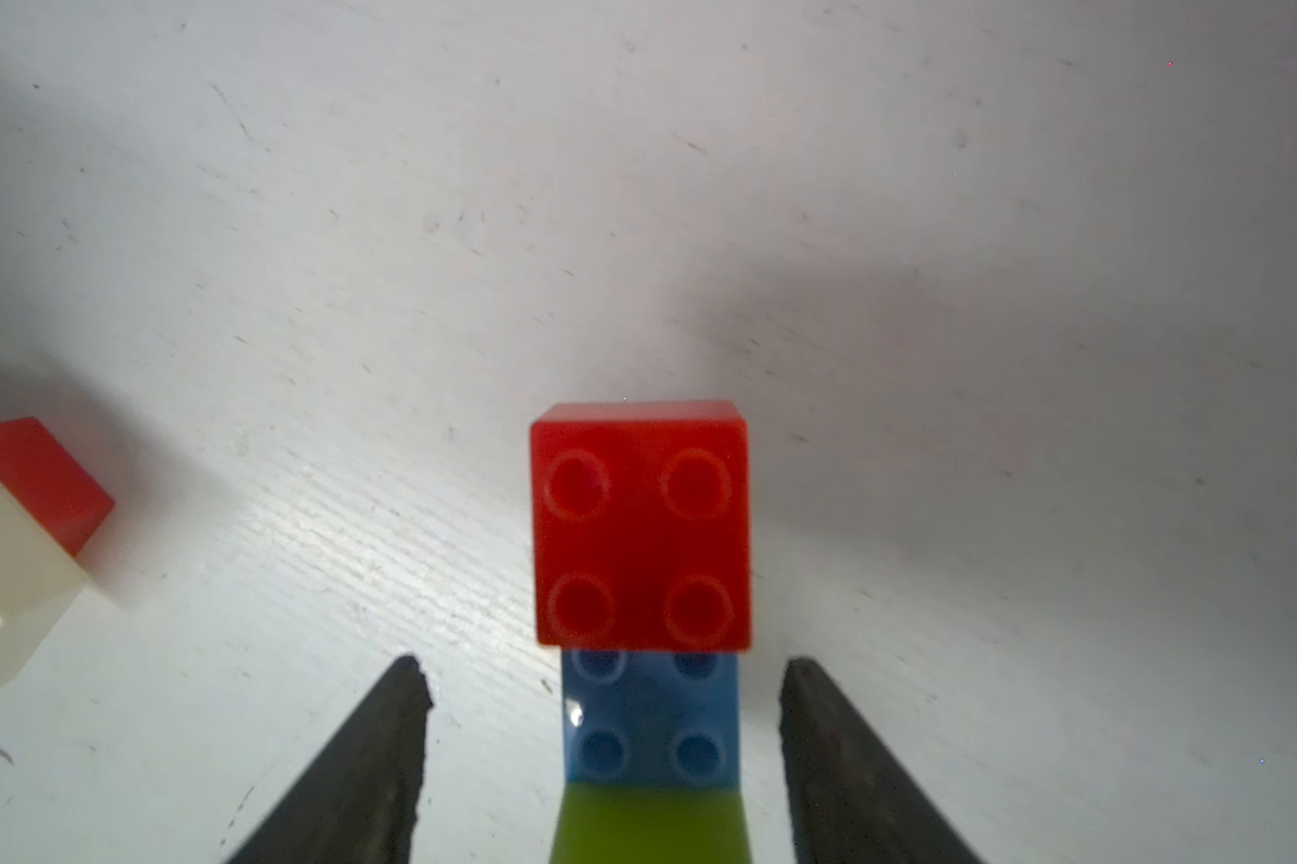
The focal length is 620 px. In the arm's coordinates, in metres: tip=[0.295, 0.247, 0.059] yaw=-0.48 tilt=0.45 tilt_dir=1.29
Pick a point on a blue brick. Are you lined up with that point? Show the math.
Blue brick: at (647, 703)
Going straight down, the gripper lands at: (596, 667)
Gap right in the picture: about 0.009 m
Gap up in the picture: about -0.007 m
Picture right, in the arm's axes = (cos(yaw), sin(yaw)) = (cos(-0.48), sin(-0.48)) = (0.887, -0.462)
Picture up, in the arm's axes = (-sin(yaw), cos(yaw)) = (0.462, 0.887)
Move = gap right * picture right + gap up * picture up = 0.009 * (0.887, -0.462) + (-0.007) * (0.462, 0.887) = (0.005, -0.010) m
Goal = tip + move = (0.295, 0.247) + (0.005, -0.010) = (0.300, 0.237) m
Length of the move = sqrt(0.005^2 + (-0.010)^2) = 0.011 m
Lined up (within 0.02 m)? 0.011 < 0.02, so yes
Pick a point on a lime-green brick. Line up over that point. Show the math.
Lime-green brick: at (641, 841)
Going straight down, the gripper lands at: (596, 667)
Gap right in the picture: about 0.008 m
Gap up in the picture: about -0.023 m
Picture right, in the arm's axes = (cos(yaw), sin(yaw)) = (cos(-0.48), sin(-0.48)) = (0.887, -0.462)
Picture up, in the arm's axes = (-sin(yaw), cos(yaw)) = (0.462, 0.887)
Move = gap right * picture right + gap up * picture up = 0.008 * (0.887, -0.462) + (-0.023) * (0.462, 0.887) = (-0.004, -0.024) m
Goal = tip + move = (0.295, 0.247) + (-0.004, -0.024) = (0.291, 0.223) m
Length of the move = sqrt((-0.004)^2 + (-0.024)^2) = 0.024 m
Lined up already (within 0.02 m)? 0.024 >= 0.02, so no
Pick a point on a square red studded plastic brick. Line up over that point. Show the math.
Square red studded plastic brick: at (641, 470)
Going straight down, the gripper lands at: (596, 667)
Gap right in the picture: about 0.008 m
Gap up in the picture: about 0.035 m
Picture right, in the arm's axes = (cos(yaw), sin(yaw)) = (cos(-0.48), sin(-0.48)) = (0.887, -0.462)
Picture up, in the arm's axes = (-sin(yaw), cos(yaw)) = (0.462, 0.887)
Move = gap right * picture right + gap up * picture up = 0.008 * (0.887, -0.462) + 0.035 * (0.462, 0.887) = (0.023, 0.027) m
Goal = tip + move = (0.295, 0.247) + (0.023, 0.027) = (0.318, 0.274) m
Length of the move = sqrt(0.023^2 + 0.027^2) = 0.035 m
Lined up already (within 0.02 m)? 0.035 >= 0.02, so no
